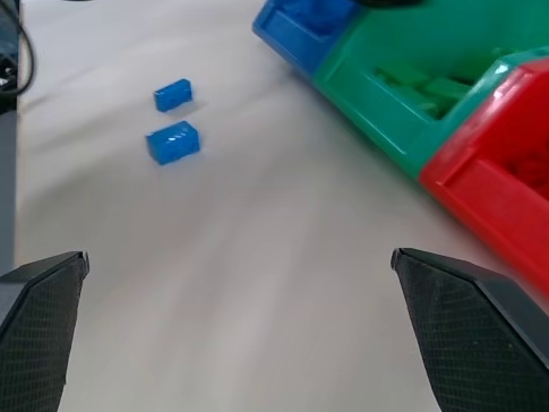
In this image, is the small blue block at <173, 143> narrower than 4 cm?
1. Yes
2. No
1
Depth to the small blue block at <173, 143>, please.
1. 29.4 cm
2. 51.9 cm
1
